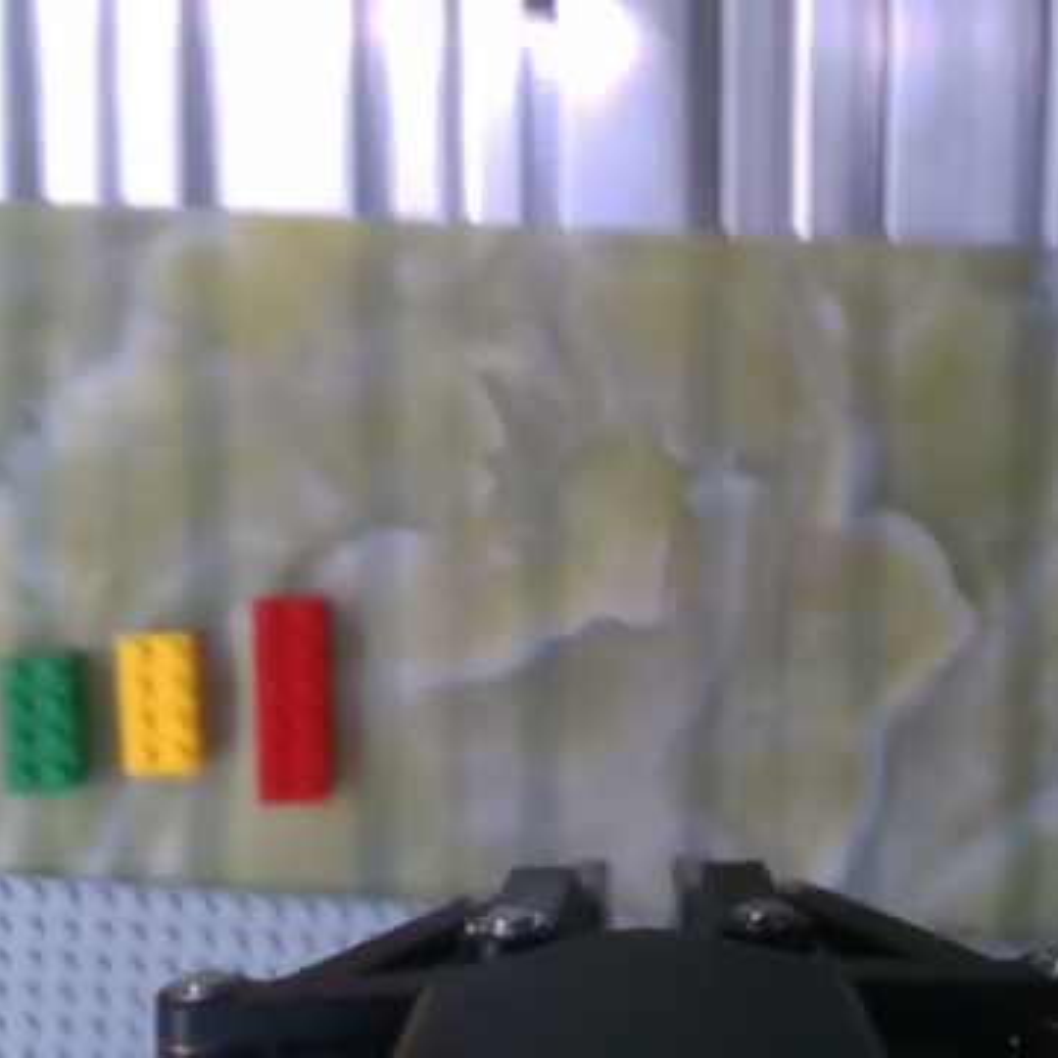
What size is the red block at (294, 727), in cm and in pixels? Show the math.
Actual size: about 4.8 cm
Endpoints: (291, 597), (296, 800)
Size in pixels = sqrt((296 - 291)^2 + (800 - 597)^2) = 203 px
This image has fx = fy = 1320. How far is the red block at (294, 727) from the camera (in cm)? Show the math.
Depth = focal length * actual size / size in pixels = 1320 * 4.8 / 203 = 31.2 cm
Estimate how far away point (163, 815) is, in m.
0.322
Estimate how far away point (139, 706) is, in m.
0.316
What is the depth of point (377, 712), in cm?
32.4
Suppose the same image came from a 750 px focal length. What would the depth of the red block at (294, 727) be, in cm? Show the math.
Depth = focal length * actual size / size in pixels = 750 * 4.8 / 203 = 17.7 cm
